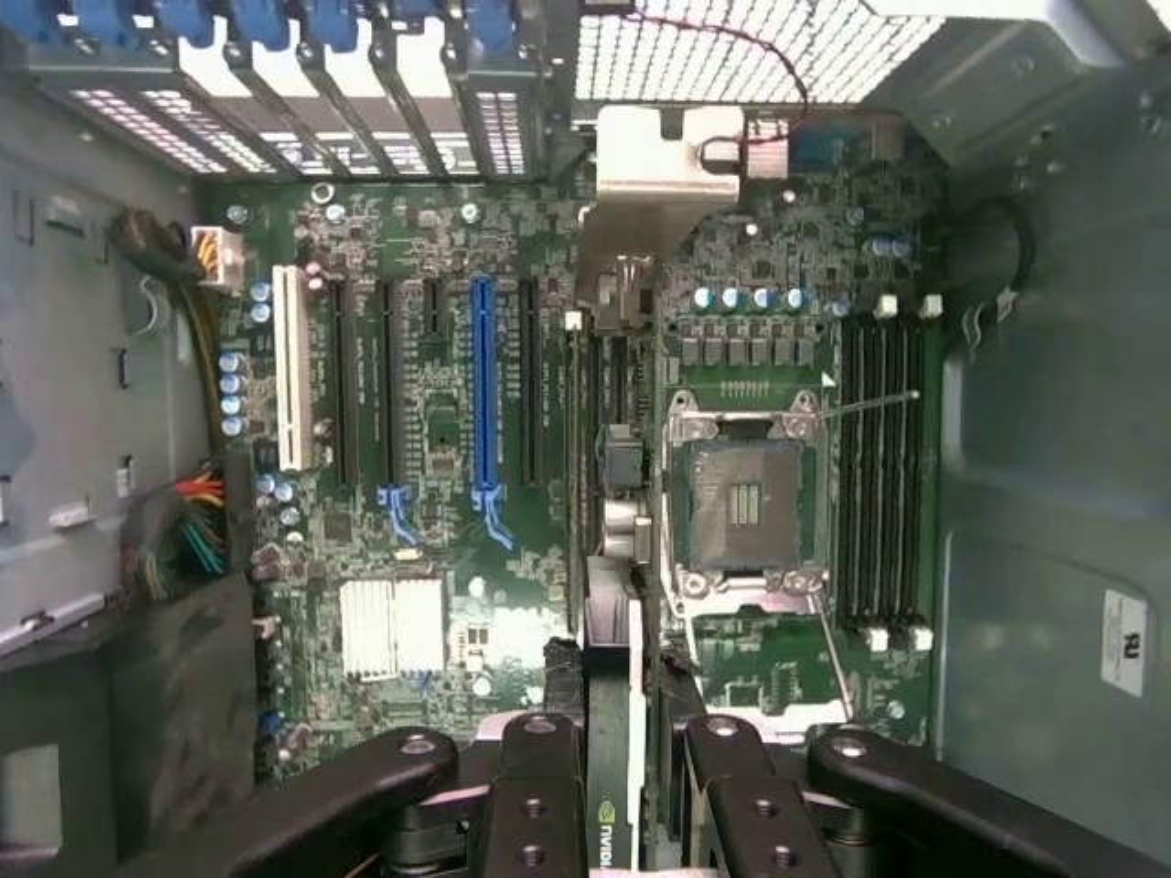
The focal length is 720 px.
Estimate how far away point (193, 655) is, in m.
0.251
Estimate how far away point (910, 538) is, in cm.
32.9
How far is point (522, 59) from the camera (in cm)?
20.5
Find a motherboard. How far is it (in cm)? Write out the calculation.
Pixel: (425, 401)
Endpoints: (254, 472), (935, 432)
Size in the image = √((935 - 254)² + (472 - 432)²) = 682 px
Physical size ≈ 30.6 cm
Distance from the camera = focal length × physical size / size in the image = 720 × 30.6 / 682 = 32.3 cm
